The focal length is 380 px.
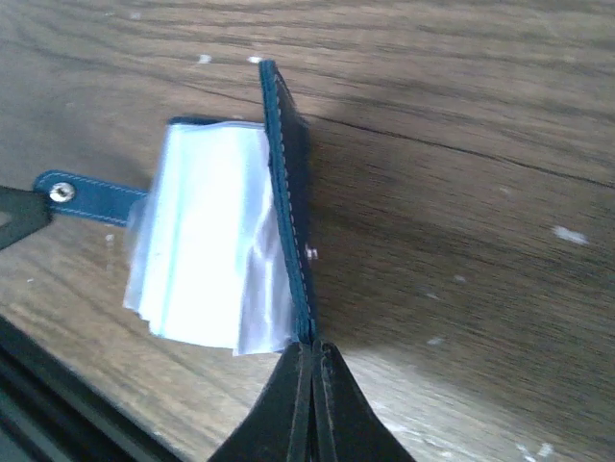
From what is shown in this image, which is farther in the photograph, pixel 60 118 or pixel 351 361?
pixel 60 118

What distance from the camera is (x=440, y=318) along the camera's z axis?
0.144m

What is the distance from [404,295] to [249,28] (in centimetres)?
15.4

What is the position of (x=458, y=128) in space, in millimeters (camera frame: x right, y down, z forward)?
(61, -40, 148)

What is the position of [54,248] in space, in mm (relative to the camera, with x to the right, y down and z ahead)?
(-163, 12, 241)

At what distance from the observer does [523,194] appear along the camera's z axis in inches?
5.38

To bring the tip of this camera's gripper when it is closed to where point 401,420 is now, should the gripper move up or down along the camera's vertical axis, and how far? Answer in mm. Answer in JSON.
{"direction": "down", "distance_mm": 40}

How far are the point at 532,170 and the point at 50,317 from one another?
0.907ft

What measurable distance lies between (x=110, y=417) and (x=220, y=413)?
77 mm

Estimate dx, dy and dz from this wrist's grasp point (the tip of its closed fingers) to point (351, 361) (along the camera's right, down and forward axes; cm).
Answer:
(1.8, 2.0, 6.2)

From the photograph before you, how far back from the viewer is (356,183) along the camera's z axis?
0.534 feet

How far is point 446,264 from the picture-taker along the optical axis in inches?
5.71

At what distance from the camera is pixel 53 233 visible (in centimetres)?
24.3

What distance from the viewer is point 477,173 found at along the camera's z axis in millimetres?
144

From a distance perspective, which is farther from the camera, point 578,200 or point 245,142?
point 245,142

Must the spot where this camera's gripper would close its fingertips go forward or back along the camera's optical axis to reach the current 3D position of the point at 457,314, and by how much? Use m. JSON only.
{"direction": "forward", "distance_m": 0.047}

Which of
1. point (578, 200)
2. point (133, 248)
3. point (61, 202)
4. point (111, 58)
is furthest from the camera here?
point (111, 58)

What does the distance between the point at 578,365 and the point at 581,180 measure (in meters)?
0.063

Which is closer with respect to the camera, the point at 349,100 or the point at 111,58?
the point at 349,100

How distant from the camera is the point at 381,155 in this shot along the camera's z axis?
159 mm

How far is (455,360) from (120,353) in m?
0.176

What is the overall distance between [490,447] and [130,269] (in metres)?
0.190

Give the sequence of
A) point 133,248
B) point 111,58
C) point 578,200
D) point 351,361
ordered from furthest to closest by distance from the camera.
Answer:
point 111,58 > point 133,248 > point 351,361 > point 578,200

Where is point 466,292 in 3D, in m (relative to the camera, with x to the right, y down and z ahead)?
(0.061, 0.023, 0.141)

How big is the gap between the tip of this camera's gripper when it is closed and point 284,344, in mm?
55

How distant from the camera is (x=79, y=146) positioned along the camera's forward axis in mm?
239

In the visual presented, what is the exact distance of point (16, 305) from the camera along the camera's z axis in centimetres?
25.1
